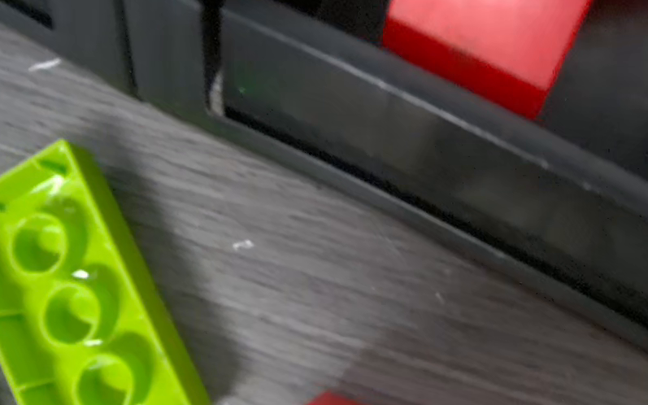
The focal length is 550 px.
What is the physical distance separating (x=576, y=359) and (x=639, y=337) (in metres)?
0.033

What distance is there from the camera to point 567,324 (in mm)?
114

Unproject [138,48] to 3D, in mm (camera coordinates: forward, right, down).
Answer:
(99, -29, -23)

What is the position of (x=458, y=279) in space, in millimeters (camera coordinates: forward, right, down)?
(121, 31, 17)

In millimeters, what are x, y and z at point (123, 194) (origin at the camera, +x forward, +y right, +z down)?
(142, -46, -1)

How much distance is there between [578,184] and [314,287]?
69 mm

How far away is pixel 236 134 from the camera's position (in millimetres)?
101

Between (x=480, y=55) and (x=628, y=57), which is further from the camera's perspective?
(x=628, y=57)

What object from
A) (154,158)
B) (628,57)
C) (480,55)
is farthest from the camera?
(154,158)

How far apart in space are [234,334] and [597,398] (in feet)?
0.274

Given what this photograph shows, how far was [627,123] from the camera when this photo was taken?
0.371 feet

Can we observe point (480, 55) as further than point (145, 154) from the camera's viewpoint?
No

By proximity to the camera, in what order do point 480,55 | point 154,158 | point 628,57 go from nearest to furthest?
point 480,55 < point 628,57 < point 154,158

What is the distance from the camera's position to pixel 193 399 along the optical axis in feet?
0.387

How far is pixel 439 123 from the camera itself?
0.268 ft

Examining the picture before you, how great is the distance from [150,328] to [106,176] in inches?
1.62

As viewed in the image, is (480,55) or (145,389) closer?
(480,55)

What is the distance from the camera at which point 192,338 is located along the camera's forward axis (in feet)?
0.435

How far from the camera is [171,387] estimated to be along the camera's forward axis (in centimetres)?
12.4

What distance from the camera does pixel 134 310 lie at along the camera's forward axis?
129 millimetres

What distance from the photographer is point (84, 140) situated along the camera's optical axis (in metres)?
0.146

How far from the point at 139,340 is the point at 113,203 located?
0.029 meters

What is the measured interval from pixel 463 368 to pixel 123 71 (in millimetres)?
87
